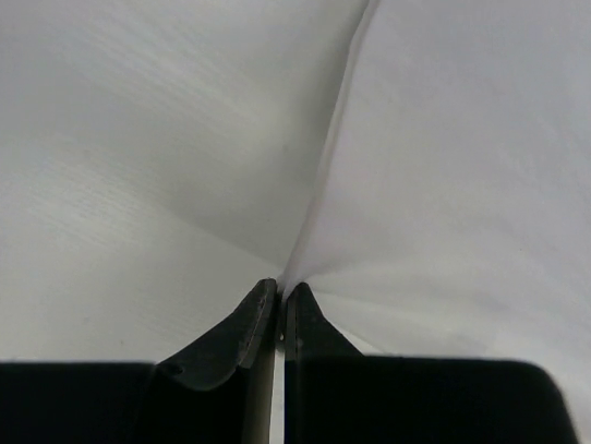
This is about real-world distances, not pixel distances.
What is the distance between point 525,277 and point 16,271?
0.976ft

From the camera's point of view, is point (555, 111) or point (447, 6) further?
point (555, 111)

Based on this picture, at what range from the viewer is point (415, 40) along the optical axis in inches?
8.50

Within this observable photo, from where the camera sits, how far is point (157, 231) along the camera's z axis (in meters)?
0.23

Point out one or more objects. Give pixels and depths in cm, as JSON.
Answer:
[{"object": "fabric", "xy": [474, 191], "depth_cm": 24.7}]

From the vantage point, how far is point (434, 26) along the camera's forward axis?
8.46 inches

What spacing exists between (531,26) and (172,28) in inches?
7.04

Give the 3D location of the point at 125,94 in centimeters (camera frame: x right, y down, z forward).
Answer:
(-7.9, -5.9, 20.0)

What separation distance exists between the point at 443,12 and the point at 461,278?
0.488ft

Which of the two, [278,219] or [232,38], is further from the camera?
[278,219]

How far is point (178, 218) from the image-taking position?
0.23 metres

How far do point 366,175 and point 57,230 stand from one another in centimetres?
16.5

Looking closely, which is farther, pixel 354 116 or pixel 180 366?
pixel 354 116

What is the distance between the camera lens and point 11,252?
21.7 cm

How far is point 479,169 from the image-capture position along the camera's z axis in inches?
9.59

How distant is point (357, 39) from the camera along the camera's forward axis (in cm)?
21.0

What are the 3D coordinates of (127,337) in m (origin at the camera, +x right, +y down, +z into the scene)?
(-0.100, 0.069, 0.248)

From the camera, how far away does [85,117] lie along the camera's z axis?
0.656ft
